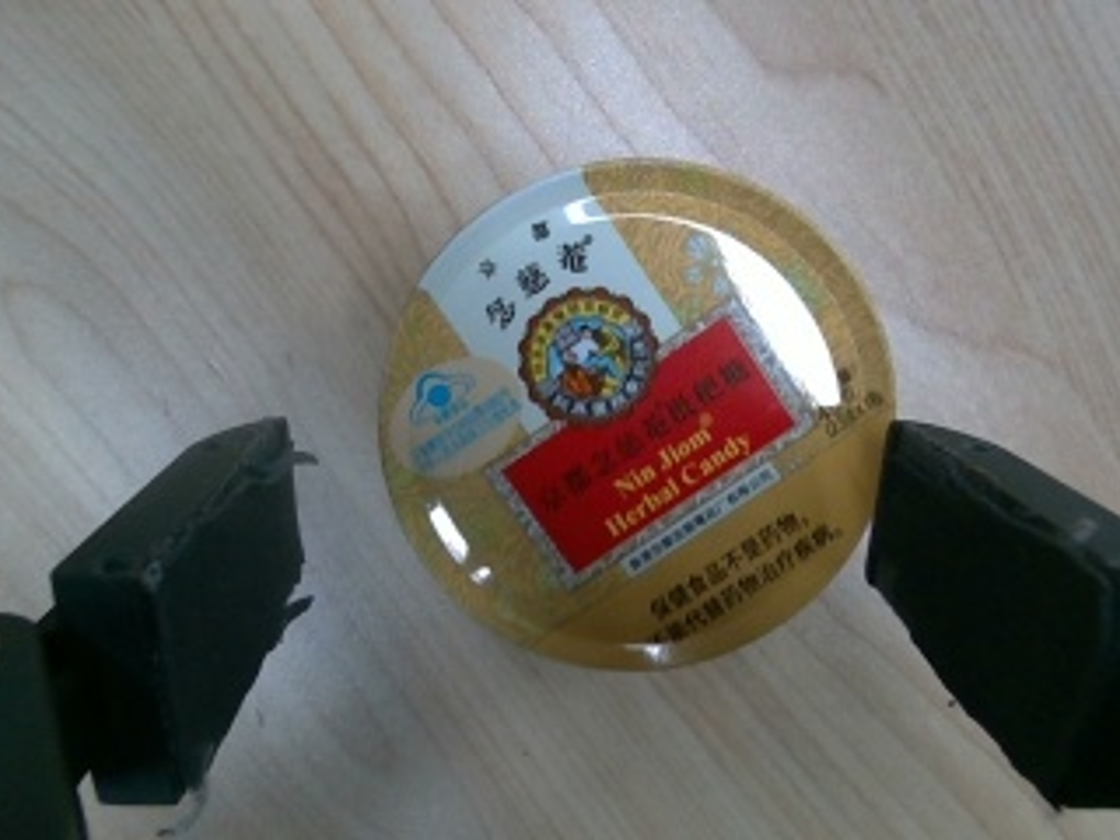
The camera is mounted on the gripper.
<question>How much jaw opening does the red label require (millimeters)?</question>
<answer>14 mm</answer>
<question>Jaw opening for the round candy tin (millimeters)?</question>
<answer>67 mm or so.</answer>
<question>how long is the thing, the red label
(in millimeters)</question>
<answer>About 35 mm, I think.</answer>
